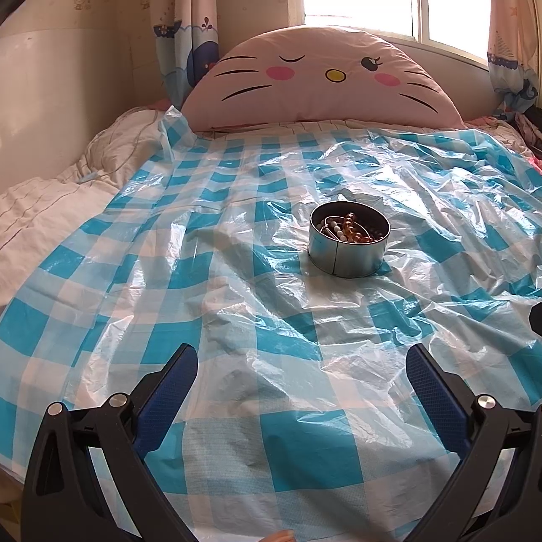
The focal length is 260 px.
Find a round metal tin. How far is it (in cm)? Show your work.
Pixel: (349, 251)
Endpoints: (308, 237), (386, 242)
Apparent span = √((386 - 308)² + (242 - 237)²) = 78 px
Real span ≈ 9.0 cm
Distance from the camera = focal length · real span / apparent span = 260 · 9.0 / 78 = 30.0 cm
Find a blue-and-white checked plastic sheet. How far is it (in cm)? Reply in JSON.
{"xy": [235, 320], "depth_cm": 22.6}
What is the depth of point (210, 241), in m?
0.34
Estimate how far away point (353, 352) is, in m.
0.21
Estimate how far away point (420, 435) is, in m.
0.14
